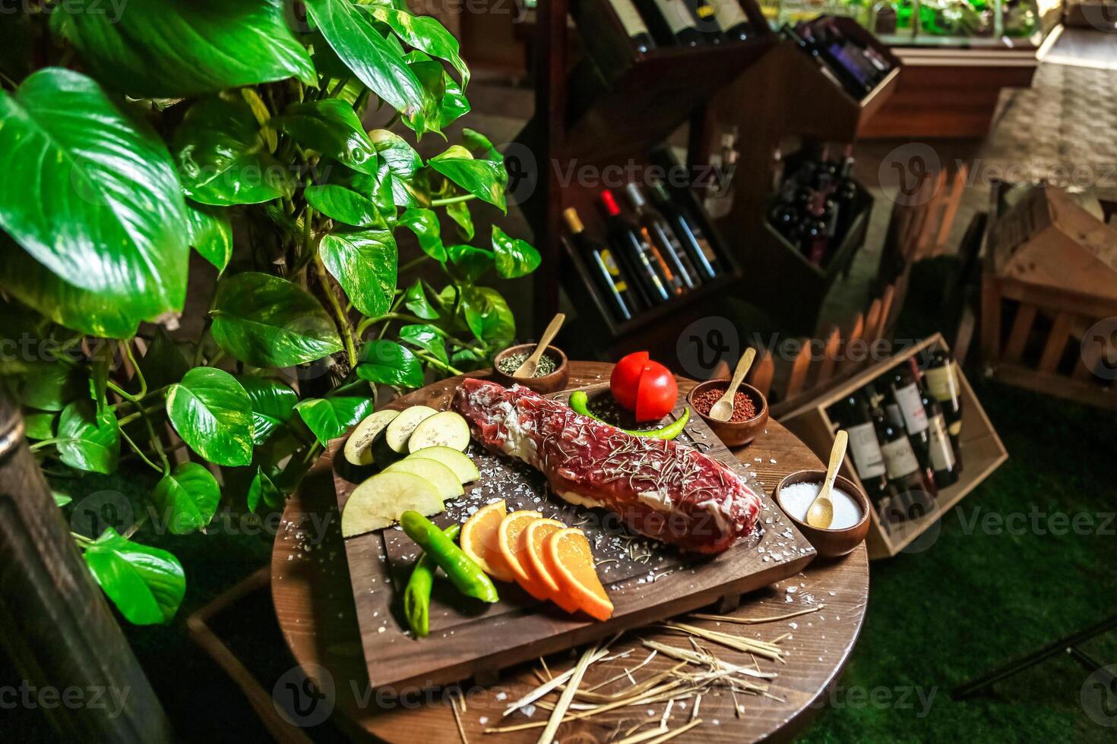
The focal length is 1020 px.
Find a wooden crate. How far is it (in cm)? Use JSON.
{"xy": [972, 447], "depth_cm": 231.8}
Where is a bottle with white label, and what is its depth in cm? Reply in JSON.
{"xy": [865, 446], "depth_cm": 206.6}
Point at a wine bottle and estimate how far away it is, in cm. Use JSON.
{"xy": [946, 395], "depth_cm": 222.2}
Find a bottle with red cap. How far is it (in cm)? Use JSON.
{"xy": [634, 252], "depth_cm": 248.9}
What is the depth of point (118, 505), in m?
2.256
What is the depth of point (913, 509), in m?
2.181
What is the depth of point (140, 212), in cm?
117.4
